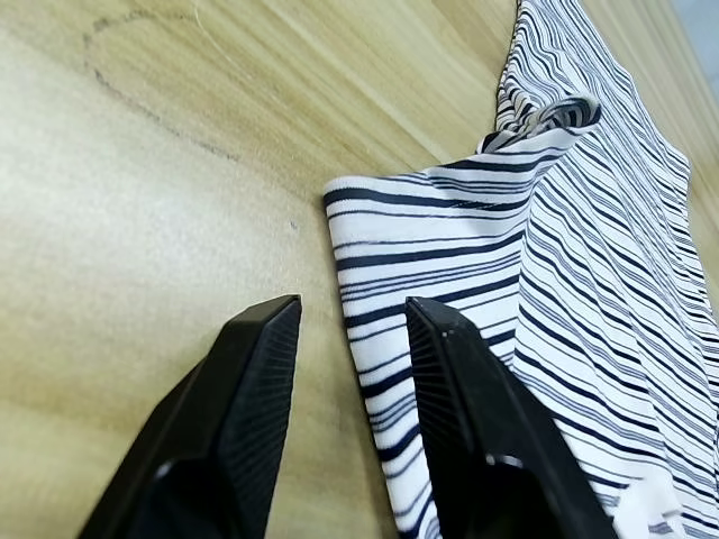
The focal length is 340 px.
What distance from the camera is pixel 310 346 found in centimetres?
11.4

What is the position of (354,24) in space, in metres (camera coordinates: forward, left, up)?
(0.150, 0.003, 0.117)

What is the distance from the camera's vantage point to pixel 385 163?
0.145 m

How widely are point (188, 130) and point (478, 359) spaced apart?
0.105 m

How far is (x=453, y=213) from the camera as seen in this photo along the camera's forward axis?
0.500 ft

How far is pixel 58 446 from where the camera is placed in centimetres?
7.7

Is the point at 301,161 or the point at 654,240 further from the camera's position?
the point at 654,240

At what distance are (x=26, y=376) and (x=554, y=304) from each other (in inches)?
8.40

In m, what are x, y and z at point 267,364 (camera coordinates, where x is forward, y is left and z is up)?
(0.070, 0.019, -0.016)

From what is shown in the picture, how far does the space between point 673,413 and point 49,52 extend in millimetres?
389

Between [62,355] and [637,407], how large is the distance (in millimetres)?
290

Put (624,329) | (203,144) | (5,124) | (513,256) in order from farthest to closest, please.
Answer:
(624,329) → (513,256) → (203,144) → (5,124)

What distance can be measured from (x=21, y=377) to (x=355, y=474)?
0.308 feet

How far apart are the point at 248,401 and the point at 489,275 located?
5.01 inches

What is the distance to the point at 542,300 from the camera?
18.1 centimetres

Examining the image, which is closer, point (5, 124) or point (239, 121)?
point (5, 124)

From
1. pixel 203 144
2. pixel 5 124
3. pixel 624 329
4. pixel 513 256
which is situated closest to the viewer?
pixel 5 124

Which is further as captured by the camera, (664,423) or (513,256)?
(664,423)

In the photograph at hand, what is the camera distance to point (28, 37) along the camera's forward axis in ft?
0.280

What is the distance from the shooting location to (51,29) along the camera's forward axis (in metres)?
0.089

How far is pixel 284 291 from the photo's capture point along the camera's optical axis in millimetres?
113

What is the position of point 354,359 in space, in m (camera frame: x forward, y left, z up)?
(0.120, 0.003, -0.025)

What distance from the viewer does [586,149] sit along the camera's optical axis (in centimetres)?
25.0
